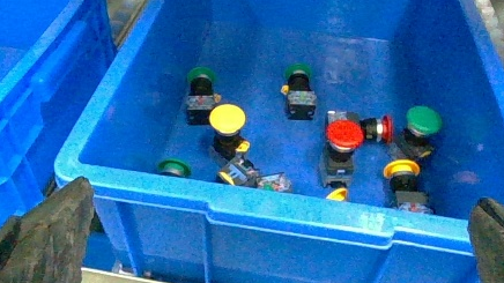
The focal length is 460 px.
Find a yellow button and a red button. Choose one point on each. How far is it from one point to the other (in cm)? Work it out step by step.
Yellow button: at (227, 117), depth ≈ 53.6 cm
Red button: at (342, 134), depth ≈ 51.9 cm
Gap in the image plane ≈ 13.2 cm
Depth gap = 53.6 - 51.9 = 1.7 cm
Total distance = √(gap in the image plane² + depth gap²) = √(13.2² + 1.7²) = 13.3 cm
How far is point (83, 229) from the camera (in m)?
0.10
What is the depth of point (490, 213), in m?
0.10
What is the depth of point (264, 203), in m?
0.31
